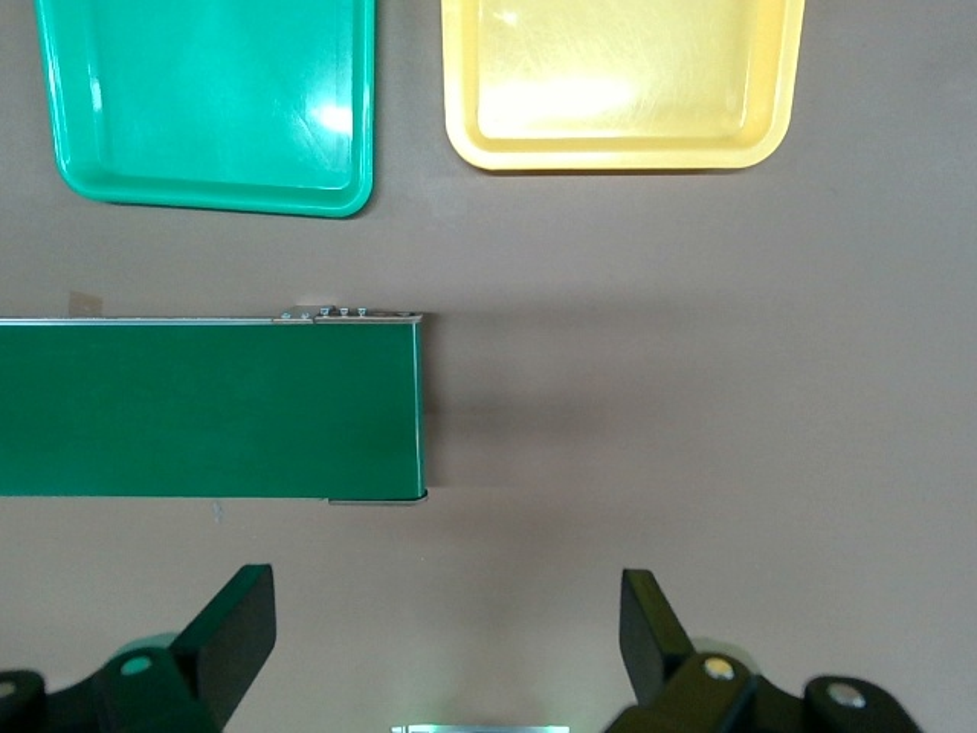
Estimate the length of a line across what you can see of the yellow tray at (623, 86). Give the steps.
Actual size ≈ 26.5 cm
Edge pixels: (444, 86), (793, 86)
Size in the image = 793 - 444 = 349 px
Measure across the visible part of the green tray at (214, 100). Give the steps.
Actual size ≈ 25.3 cm
Edge pixels: (49, 109), (373, 109)
Size in the image = 373 - 49 = 324 px
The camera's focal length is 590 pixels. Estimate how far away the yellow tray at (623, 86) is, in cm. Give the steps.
Depth = focal length * actual size / size in the image = 590 * 26.5 / 349 = 44.8 cm
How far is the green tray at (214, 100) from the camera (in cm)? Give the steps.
Depth = focal length * actual size / size in the image = 590 * 25.3 / 324 = 46.1 cm
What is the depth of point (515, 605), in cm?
60.3
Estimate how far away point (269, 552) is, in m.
0.590
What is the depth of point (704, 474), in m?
0.560
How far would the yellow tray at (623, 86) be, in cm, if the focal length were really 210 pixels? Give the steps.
Depth = focal length * actual size / size in the image = 210 * 26.5 / 349 = 15.9 cm
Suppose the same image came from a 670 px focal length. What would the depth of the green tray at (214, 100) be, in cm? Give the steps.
Depth = focal length * actual size / size in the image = 670 * 25.3 / 324 = 52.3 cm
